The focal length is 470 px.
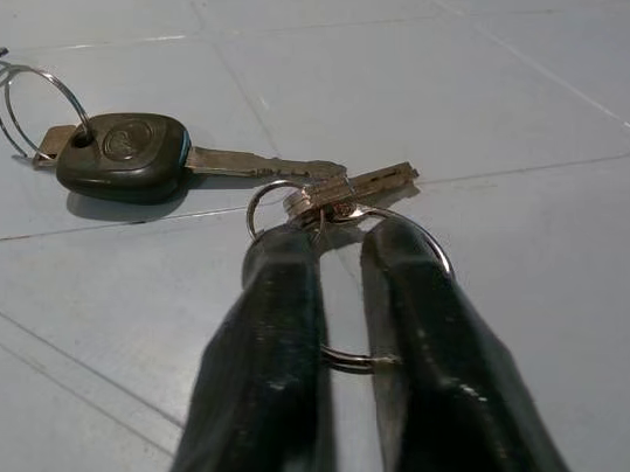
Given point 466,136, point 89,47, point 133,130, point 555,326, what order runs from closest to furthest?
point 555,326 → point 133,130 → point 466,136 → point 89,47

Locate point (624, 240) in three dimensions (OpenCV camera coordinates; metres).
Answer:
(0.085, 0.001, 0.133)

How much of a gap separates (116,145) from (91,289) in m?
0.044

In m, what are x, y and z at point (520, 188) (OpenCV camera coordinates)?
(0.063, -0.015, 0.147)

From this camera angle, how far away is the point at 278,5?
249mm

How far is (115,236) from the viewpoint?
12.6 centimetres

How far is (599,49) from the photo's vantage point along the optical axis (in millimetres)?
224

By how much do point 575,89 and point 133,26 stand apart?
200mm

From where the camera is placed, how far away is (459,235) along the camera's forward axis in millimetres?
131

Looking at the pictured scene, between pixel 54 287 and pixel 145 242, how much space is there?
24 millimetres

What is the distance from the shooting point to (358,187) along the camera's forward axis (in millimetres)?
132

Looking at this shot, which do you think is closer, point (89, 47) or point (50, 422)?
point (50, 422)

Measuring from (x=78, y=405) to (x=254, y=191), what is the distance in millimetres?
72

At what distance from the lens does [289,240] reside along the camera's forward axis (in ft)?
0.348

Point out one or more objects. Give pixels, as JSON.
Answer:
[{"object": "key ring", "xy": [350, 361]}]

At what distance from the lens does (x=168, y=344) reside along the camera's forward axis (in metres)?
0.104

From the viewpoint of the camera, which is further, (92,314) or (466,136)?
(466,136)

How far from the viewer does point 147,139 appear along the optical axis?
137mm
